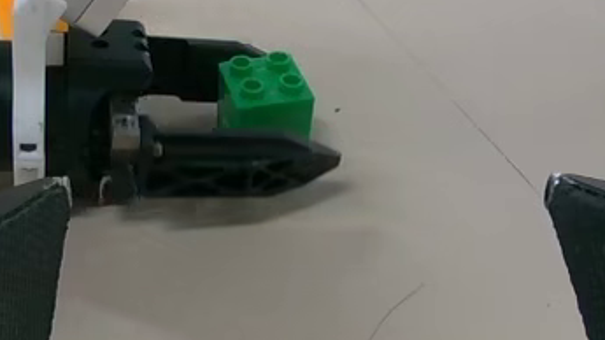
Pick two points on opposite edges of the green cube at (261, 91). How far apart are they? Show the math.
Real size ≈ 3.5 cm
Edge pixels: (221, 88), (312, 96)
Size in pixels = √((312 − 221)² + (96 − 88)²) = 91 px
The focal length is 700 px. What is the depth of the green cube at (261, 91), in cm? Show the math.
Depth = focal length × real size / size in pixels = 700 × 3.5 / 91 = 26.9 cm
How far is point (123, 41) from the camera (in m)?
0.240
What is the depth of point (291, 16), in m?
0.372
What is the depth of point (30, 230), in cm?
8.4
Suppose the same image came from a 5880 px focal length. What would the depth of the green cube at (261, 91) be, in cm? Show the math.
Depth = focal length × real size / size in pixels = 5880 × 3.5 / 91 = 226.2 cm
